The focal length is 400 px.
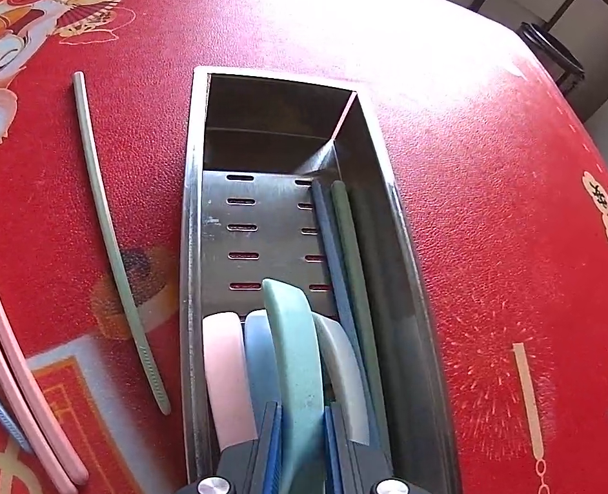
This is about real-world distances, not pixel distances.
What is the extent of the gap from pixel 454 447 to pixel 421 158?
195 mm

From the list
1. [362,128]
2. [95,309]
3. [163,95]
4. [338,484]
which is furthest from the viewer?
[163,95]

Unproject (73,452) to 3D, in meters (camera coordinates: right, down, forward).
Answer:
(-0.089, 0.075, 0.119)

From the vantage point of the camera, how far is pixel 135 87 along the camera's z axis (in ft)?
0.75

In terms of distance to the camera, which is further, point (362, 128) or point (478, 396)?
point (362, 128)

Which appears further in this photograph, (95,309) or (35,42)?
(35,42)

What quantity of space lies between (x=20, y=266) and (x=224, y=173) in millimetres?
116

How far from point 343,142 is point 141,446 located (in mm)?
192

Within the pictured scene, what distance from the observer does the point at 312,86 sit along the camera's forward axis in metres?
0.21

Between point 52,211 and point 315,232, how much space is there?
0.14 metres

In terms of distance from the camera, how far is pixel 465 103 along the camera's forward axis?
329 mm

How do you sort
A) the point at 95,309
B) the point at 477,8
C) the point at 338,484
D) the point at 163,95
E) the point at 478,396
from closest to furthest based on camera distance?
the point at 338,484 → the point at 95,309 → the point at 478,396 → the point at 163,95 → the point at 477,8

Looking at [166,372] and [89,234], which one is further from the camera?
[89,234]

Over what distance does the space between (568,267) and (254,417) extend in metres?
0.27

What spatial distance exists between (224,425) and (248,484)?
4.2 cm

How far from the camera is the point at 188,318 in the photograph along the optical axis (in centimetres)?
12.4

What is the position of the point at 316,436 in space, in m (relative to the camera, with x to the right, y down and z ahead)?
(0.004, 0.055, 0.106)

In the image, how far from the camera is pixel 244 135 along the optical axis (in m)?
0.23

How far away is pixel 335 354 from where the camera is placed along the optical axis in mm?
156

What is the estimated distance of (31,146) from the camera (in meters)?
0.19

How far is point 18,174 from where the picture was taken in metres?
0.18

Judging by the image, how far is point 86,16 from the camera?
0.872 ft

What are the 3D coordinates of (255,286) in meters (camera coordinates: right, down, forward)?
(-0.022, 0.018, 0.180)
